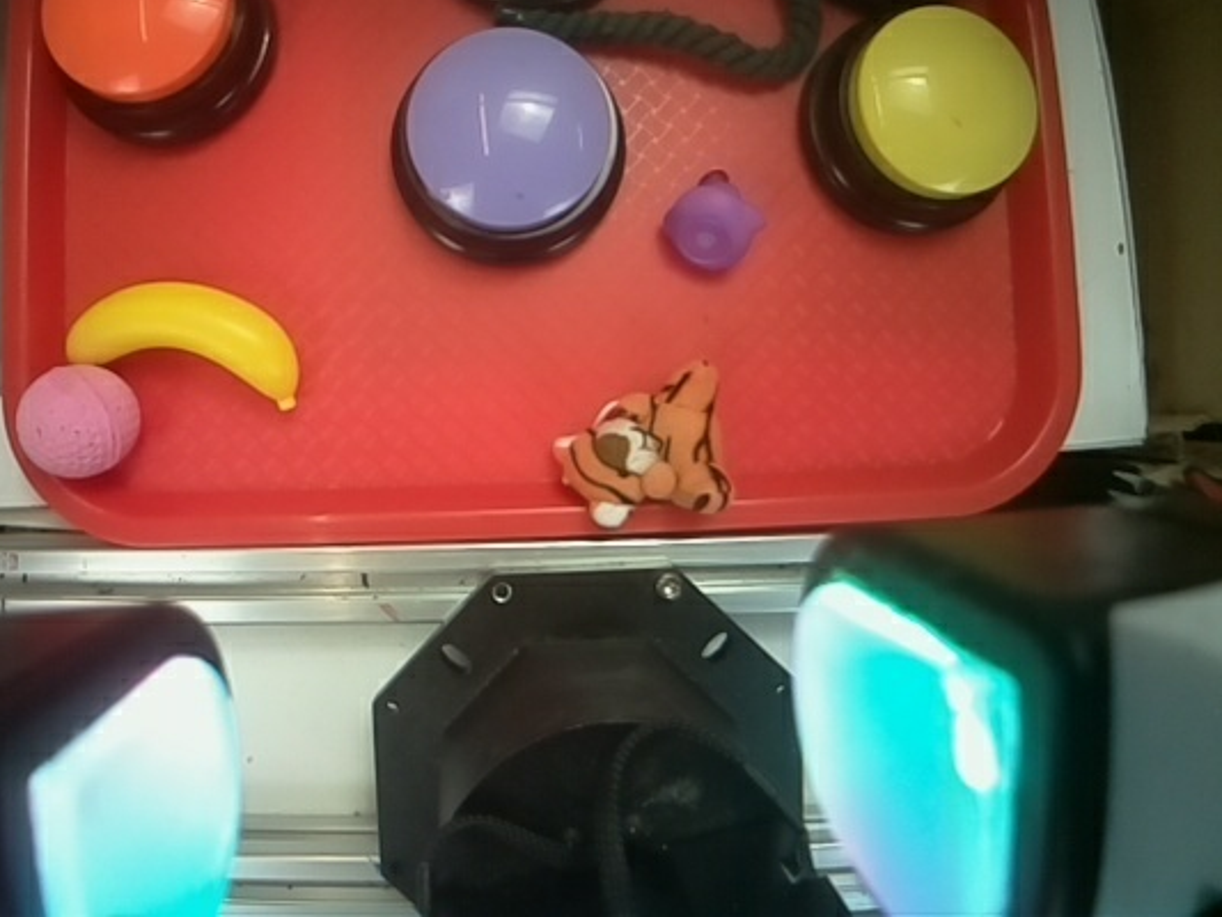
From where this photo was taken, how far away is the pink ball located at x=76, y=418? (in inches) 9.8
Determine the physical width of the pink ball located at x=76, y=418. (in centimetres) 4.0
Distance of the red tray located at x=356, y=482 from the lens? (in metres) 0.281
